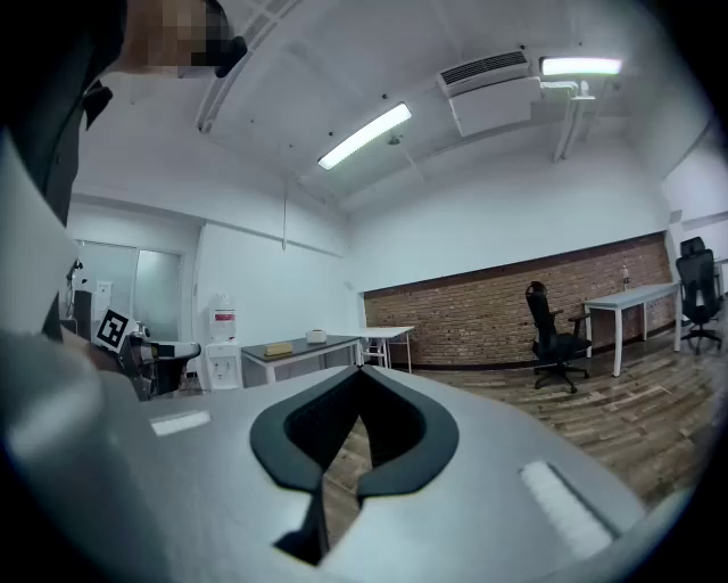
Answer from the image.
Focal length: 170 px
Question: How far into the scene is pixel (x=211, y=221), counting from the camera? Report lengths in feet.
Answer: 4.6 feet.

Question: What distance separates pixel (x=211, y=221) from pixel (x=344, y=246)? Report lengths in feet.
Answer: 6.8 feet.

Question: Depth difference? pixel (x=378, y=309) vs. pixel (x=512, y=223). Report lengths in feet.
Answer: 4.0 feet.

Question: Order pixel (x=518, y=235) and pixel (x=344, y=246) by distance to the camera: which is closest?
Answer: Pixel (x=518, y=235).

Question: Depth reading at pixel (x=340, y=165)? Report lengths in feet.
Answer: 7.2 feet.

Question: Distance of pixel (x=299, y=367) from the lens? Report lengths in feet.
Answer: 6.5 feet.

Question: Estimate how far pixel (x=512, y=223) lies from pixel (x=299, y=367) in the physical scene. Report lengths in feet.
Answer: 10.4 feet.

